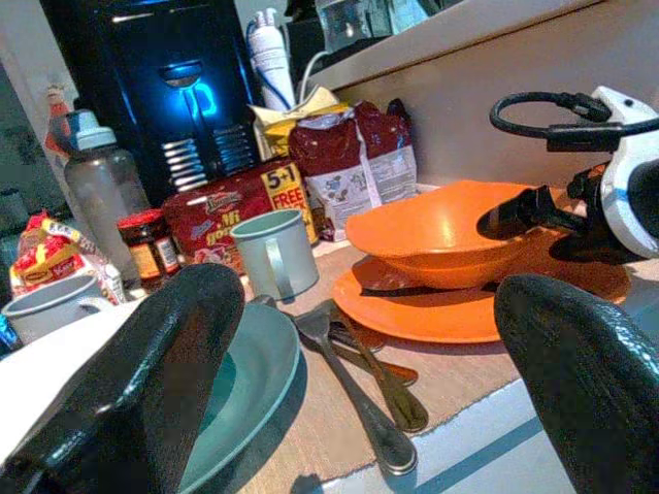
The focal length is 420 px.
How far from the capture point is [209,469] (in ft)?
0.673

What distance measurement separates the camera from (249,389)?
11.49 inches

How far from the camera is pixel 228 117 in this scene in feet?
2.317

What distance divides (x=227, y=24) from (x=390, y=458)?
68.9 cm

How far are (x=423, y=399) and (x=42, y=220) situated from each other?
483 mm

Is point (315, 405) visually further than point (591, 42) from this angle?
No

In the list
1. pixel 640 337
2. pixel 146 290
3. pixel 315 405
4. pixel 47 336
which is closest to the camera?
pixel 640 337

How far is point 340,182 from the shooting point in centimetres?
54.8

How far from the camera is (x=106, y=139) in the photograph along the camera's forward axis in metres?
0.577

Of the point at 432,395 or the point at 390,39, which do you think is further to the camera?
the point at 390,39

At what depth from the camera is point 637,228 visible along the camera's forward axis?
22.5 cm

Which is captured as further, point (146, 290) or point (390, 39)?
point (146, 290)

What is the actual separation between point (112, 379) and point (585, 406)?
74 millimetres

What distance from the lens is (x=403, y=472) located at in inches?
8.44

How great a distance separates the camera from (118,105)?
640 millimetres

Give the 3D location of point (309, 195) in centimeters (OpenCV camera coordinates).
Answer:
(-2.7, -7.1, 58.1)

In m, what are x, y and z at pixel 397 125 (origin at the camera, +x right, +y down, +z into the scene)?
(0.092, -0.164, 0.566)

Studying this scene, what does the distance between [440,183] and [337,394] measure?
1.228 ft

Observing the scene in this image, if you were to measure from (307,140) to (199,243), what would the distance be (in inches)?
7.57

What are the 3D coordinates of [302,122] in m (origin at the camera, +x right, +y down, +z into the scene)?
(-0.037, -0.173, 0.586)

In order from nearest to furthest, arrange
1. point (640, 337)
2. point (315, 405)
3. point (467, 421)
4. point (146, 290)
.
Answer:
point (640, 337)
point (467, 421)
point (315, 405)
point (146, 290)

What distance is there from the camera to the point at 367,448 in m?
0.230

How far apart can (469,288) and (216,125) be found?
521mm
